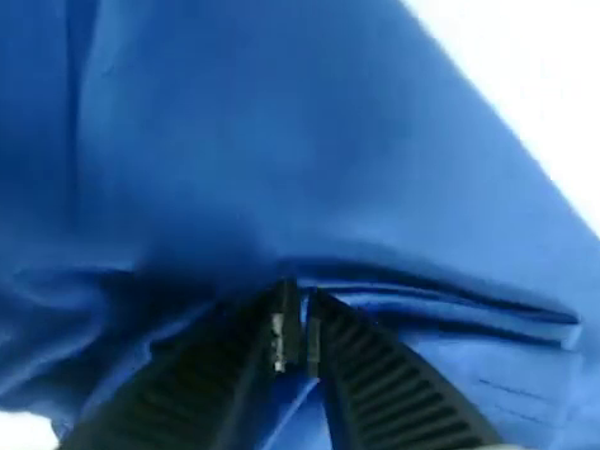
### how far away is the spot at pixel (x=360, y=392) from the camera in this shot
9.7 cm

### What's the camera depth reading for the spot at pixel (x=293, y=268)?
13.5 cm

### Looking at this photo, what's the depth of the spot at pixel (x=72, y=382)?
13.9 cm

### distance camera the spot at pixel (x=362, y=147)
12.6 cm

### Between the spot at pixel (x=360, y=392) and the spot at pixel (x=579, y=157), how far is it?
8.1 cm

### Next, the distance between the spot at pixel (x=293, y=268) and the spot at pixel (x=362, y=147).
3.3 cm

